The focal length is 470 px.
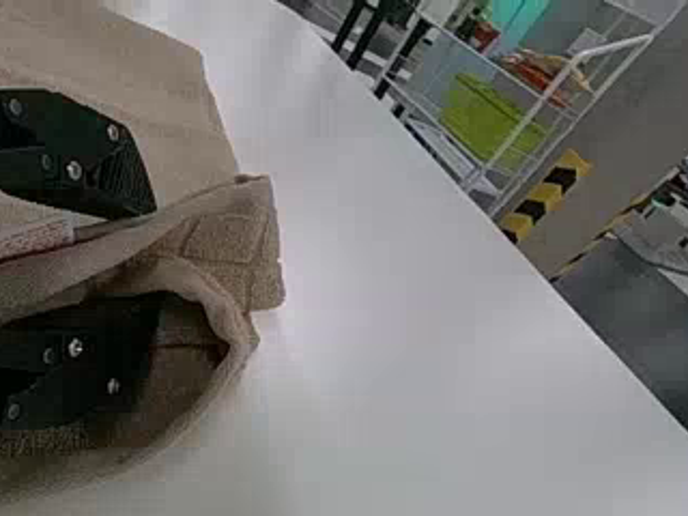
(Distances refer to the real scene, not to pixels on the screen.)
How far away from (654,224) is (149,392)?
22.980 ft

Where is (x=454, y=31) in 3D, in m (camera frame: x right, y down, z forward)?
(0.433, -0.893, 1.850)

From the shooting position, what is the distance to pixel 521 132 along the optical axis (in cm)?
156.4

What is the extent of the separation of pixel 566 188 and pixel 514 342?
2.024m

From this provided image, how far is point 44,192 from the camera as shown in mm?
146

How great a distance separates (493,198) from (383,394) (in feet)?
6.488

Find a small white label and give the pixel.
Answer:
(29, 239)

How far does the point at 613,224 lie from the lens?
2704mm

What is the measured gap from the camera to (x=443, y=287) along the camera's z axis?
1.275ft

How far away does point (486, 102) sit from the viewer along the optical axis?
5.407 feet

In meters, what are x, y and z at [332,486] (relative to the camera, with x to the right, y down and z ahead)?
(-0.005, 0.096, 0.194)

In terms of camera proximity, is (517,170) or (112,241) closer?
(112,241)

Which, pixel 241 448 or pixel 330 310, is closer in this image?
pixel 241 448

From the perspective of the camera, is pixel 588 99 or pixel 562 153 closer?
pixel 588 99

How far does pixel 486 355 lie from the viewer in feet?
1.121

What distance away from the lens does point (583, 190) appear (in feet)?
7.543

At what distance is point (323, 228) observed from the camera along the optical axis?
1.161 feet
